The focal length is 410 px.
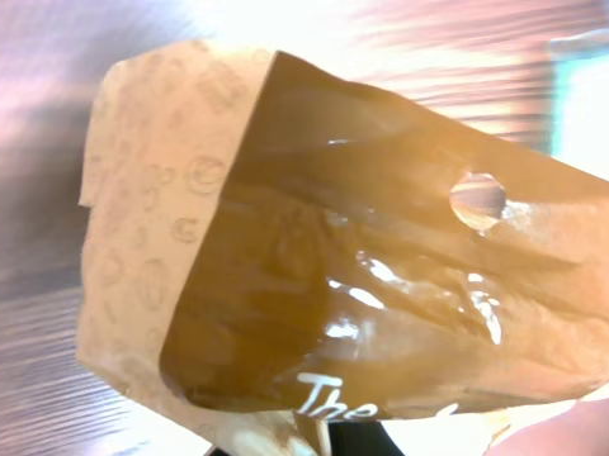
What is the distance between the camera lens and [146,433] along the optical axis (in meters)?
0.21

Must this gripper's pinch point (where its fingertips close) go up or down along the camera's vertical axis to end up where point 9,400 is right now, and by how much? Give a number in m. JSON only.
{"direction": "down", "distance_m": 0.044}

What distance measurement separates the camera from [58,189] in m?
0.17

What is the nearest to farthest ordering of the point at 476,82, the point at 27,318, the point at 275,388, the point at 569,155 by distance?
1. the point at 275,388
2. the point at 27,318
3. the point at 476,82
4. the point at 569,155

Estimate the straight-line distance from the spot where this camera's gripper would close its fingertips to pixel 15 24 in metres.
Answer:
0.16

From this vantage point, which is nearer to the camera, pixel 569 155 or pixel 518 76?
pixel 518 76

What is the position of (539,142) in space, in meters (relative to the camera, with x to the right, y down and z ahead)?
(0.131, -0.048, 0.226)

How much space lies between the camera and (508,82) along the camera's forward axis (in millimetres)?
210

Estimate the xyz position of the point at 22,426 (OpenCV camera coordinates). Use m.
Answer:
(-0.131, 0.092, 0.191)

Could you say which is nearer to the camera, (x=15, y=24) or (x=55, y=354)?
(x=15, y=24)

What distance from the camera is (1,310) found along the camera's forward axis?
0.17 m

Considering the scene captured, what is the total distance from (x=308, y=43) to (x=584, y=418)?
34.3 cm

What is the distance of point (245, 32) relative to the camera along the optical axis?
16.9 cm

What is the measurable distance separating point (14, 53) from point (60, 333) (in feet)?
0.38

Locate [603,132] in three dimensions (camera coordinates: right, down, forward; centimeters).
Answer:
(17.5, -5.6, 23.7)

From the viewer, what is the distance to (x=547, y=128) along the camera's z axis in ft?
0.74

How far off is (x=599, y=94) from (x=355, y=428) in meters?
0.25

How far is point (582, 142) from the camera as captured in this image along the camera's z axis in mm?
235

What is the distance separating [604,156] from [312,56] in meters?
0.19

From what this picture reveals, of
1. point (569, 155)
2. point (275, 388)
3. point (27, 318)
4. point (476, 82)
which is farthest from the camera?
point (569, 155)

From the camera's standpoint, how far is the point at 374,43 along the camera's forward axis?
0.608ft

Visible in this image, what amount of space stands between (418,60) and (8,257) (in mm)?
199

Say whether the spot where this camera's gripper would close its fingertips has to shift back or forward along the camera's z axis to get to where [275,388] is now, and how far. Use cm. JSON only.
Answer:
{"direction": "back", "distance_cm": 2.8}

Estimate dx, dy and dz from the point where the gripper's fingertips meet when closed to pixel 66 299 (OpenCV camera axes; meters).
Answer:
(-0.104, -0.003, 0.085)

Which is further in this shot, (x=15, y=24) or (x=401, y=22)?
(x=401, y=22)

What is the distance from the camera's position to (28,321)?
178 millimetres
